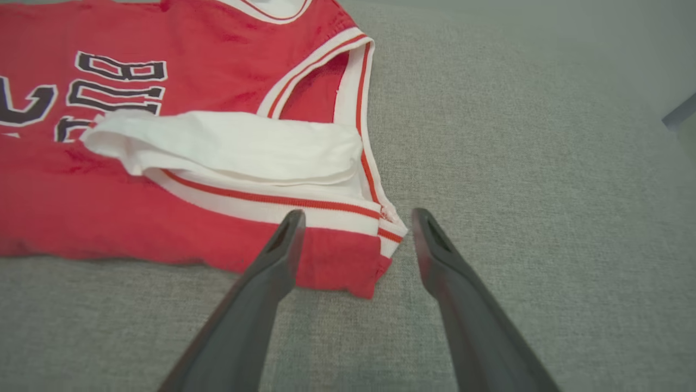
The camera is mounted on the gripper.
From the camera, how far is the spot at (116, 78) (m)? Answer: 0.175 m
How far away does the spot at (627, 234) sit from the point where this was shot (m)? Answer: 0.157 m
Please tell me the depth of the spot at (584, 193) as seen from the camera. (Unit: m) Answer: 0.167 m
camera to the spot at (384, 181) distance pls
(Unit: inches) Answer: 6.2 in
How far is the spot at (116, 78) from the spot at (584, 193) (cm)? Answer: 32.0 cm
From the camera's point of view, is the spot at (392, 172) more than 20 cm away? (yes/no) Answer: no
